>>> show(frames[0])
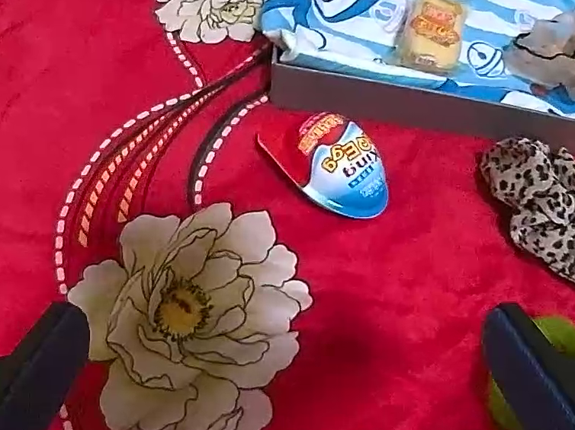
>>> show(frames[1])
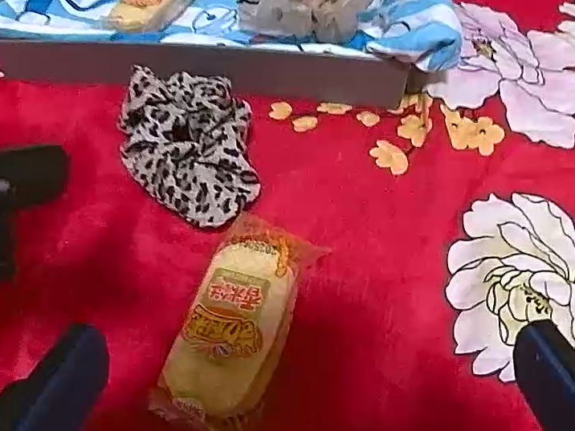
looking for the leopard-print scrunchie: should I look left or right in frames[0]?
right
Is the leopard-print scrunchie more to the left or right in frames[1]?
left
